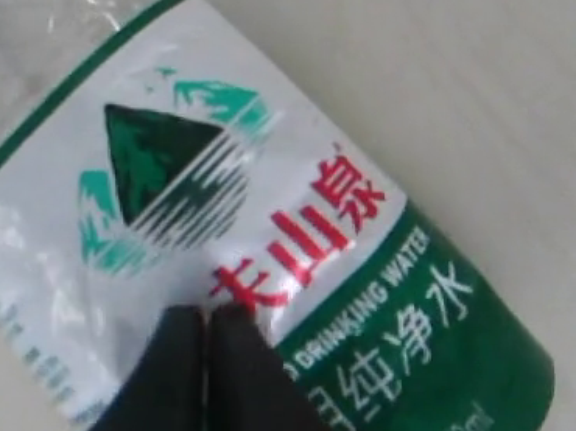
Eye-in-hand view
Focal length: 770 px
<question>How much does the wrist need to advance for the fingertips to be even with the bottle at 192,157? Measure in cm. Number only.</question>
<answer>1.7</answer>
